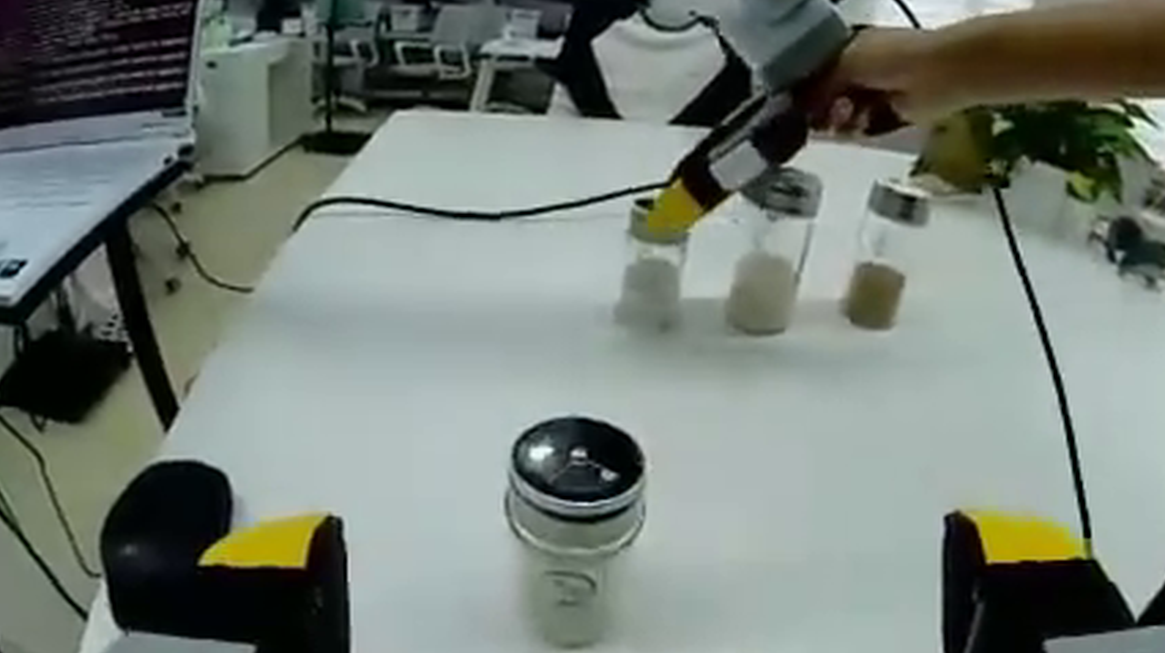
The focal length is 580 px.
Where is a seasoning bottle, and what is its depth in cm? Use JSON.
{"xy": [890, 241], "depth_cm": 44.9}
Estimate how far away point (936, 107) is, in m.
0.296
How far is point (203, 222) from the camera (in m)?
2.113
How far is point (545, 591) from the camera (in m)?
0.174
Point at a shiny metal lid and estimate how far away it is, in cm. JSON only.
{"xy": [572, 465], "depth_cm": 17.1}
